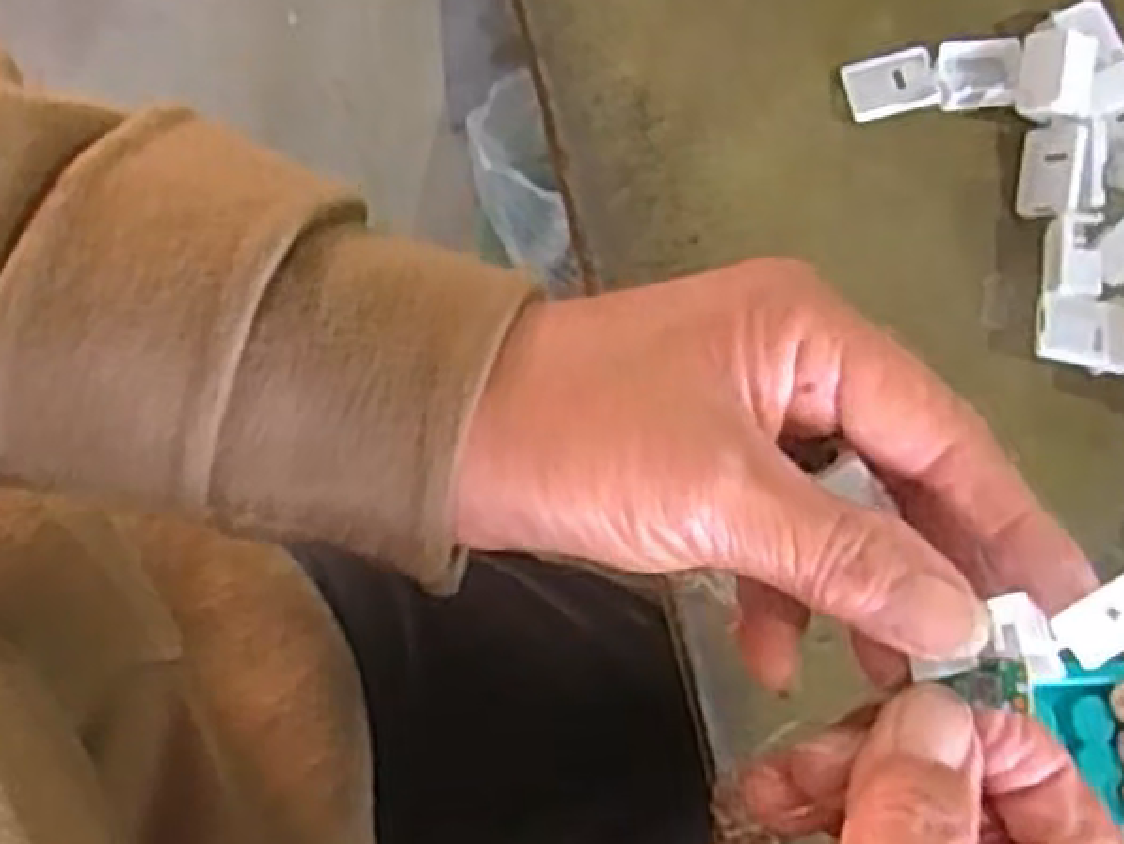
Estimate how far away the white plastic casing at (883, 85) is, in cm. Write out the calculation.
Opposite edges: (845, 98), (935, 74)
Actual size ~ 2.9 cm
Size in the image = sqrt((935 - 845)**2 + (98 - 74)**2) = 93 px
Focal length ~ 1320 px
Distance = focal length * actual size / size in the image = 1320 * 2.9 / 93 = 41.2 cm
